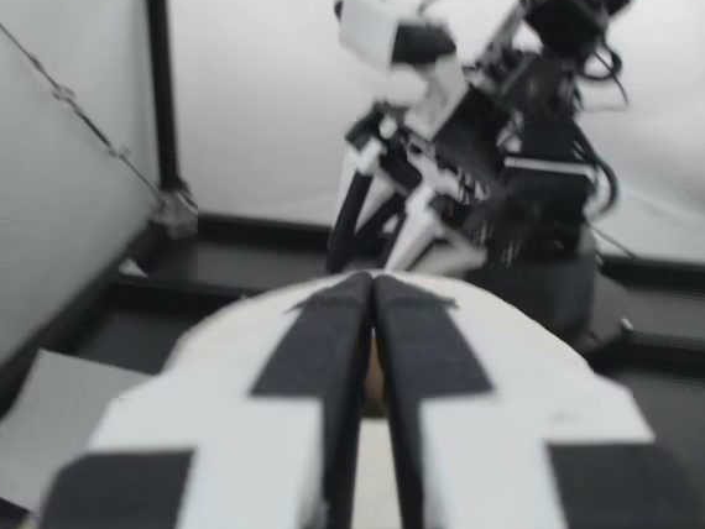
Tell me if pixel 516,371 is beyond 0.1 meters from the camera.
nope
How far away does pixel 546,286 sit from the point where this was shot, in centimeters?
About 64.6 centimeters.
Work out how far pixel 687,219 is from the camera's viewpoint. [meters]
Its depth is about 0.866 meters.
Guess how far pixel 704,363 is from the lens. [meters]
Looks like 0.657 meters.
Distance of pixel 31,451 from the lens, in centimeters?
Its depth is about 55.6 centimeters.
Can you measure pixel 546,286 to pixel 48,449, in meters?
Looks like 0.396 meters.
